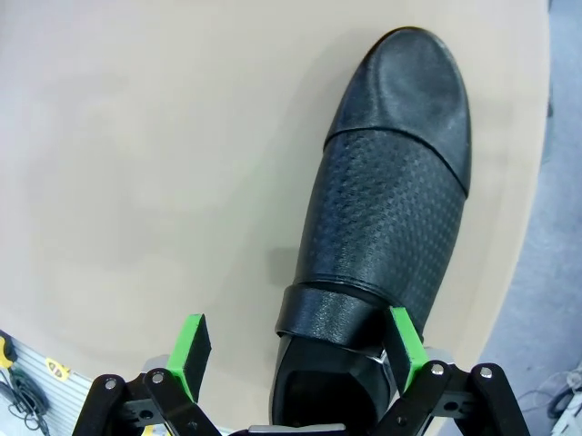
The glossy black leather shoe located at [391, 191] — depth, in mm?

about 138 mm

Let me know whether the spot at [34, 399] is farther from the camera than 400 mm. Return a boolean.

true

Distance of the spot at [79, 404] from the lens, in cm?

about 55.8 cm

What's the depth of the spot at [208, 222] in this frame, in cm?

about 22.5 cm

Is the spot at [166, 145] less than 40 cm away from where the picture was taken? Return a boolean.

true

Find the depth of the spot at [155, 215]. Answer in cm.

about 23.1 cm

